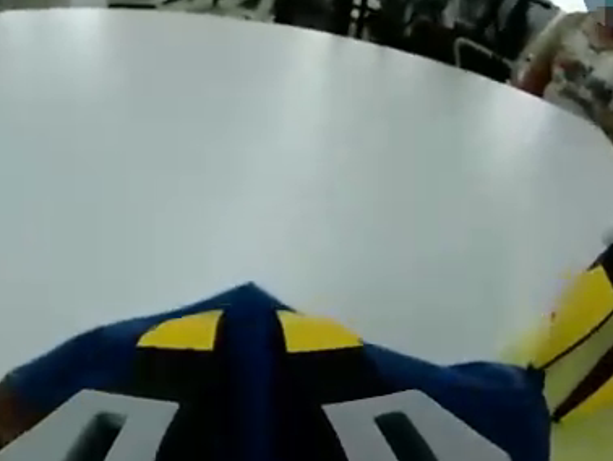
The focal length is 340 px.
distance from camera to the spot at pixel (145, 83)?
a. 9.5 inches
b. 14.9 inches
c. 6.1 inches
a
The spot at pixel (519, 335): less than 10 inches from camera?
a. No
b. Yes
b
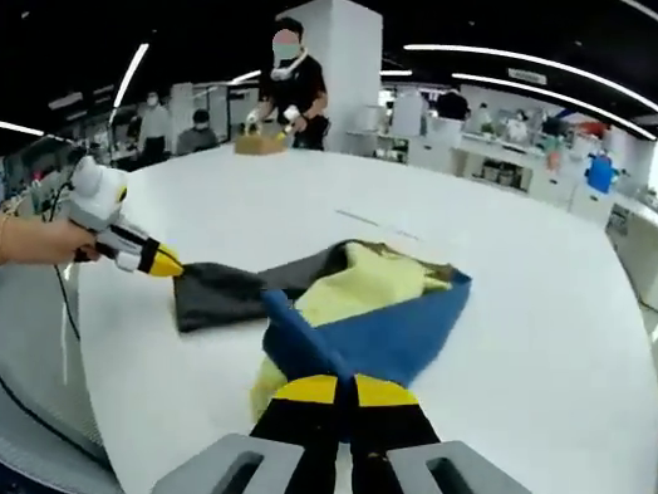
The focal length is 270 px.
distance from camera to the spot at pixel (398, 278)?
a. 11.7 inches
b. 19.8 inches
a
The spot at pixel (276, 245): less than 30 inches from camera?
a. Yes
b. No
a
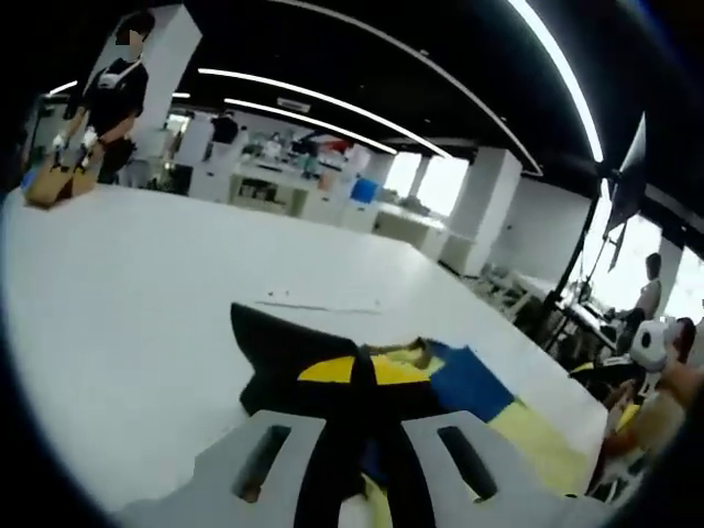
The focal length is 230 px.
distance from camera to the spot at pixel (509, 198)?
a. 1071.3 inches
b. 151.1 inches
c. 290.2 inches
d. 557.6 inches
b
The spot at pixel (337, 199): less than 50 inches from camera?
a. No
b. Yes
a
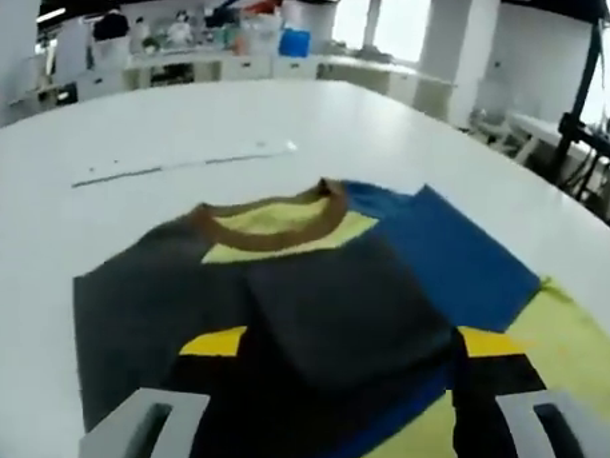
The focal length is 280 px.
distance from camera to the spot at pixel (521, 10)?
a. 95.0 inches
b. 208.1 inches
a
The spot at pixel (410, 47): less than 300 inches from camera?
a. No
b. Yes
b
